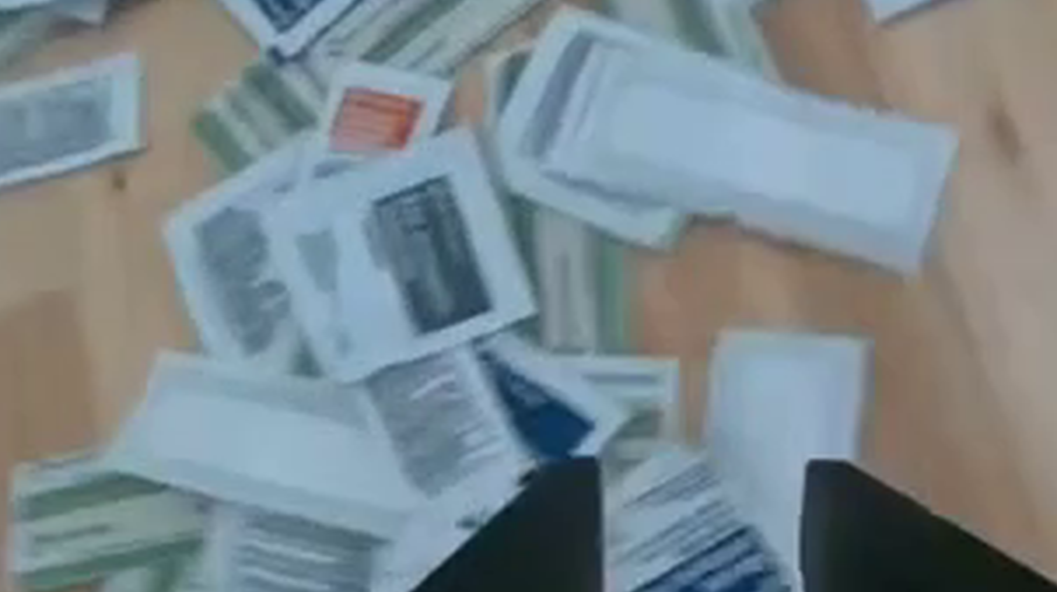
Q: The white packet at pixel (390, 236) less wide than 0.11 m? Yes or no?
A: Yes.
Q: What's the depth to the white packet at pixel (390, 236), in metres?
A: Approx. 0.279 m.
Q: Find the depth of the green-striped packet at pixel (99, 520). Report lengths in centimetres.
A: Approx. 28.9 cm.
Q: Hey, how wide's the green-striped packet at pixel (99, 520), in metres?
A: Approx. 0.032 m.
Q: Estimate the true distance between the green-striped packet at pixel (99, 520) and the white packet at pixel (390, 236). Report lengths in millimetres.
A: Approx. 106 mm.
